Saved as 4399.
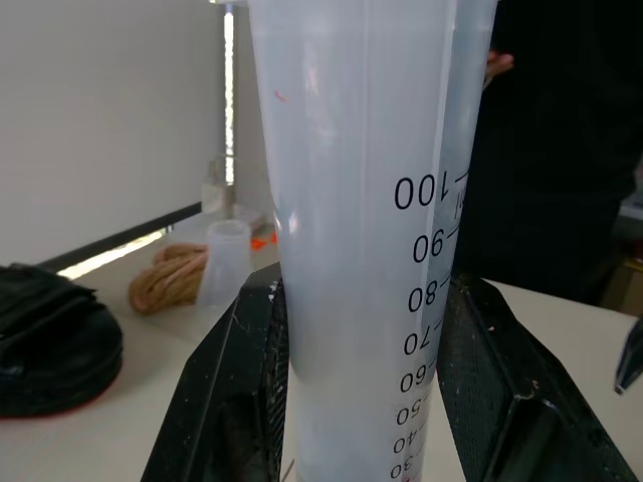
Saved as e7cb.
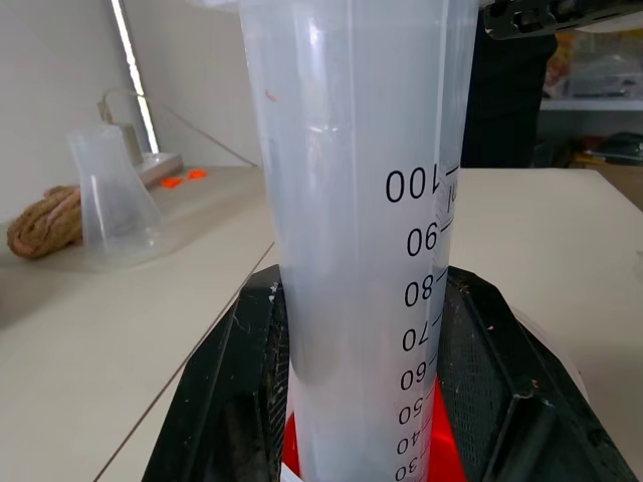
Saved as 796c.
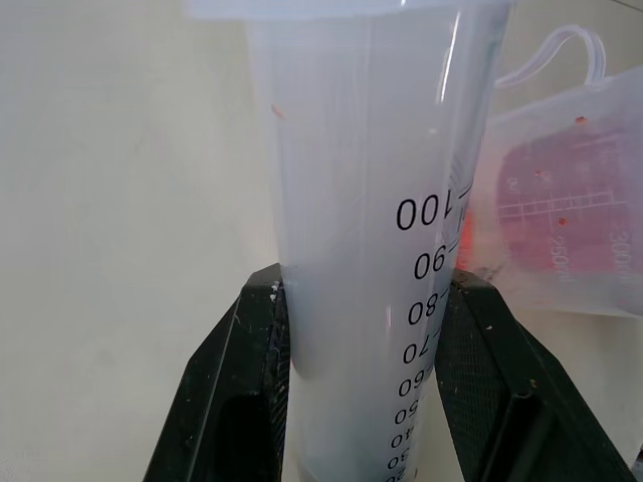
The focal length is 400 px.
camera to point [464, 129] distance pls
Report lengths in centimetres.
roughly 6.3 centimeters
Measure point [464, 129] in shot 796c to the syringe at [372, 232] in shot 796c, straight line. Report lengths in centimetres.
roughly 2.2 centimeters
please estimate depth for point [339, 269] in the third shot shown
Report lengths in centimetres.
roughly 6.9 centimeters
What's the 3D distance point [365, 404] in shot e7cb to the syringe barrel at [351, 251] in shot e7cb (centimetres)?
roughly 3.6 centimeters
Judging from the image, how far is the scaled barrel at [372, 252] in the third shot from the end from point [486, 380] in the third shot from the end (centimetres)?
roughly 2.9 centimeters
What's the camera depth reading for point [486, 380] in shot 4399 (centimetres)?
roughly 6.6 centimeters
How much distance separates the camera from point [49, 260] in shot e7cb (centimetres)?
roughly 42.5 centimeters
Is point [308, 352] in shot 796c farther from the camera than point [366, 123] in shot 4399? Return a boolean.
true
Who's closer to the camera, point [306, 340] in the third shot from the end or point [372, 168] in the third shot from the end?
point [372, 168] in the third shot from the end
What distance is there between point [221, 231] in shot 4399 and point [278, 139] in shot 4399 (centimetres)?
roughly 37.9 centimeters
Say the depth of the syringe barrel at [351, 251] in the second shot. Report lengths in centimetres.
roughly 7.0 centimeters
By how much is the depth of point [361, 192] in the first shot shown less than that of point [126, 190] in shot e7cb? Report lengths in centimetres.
33.4 centimeters
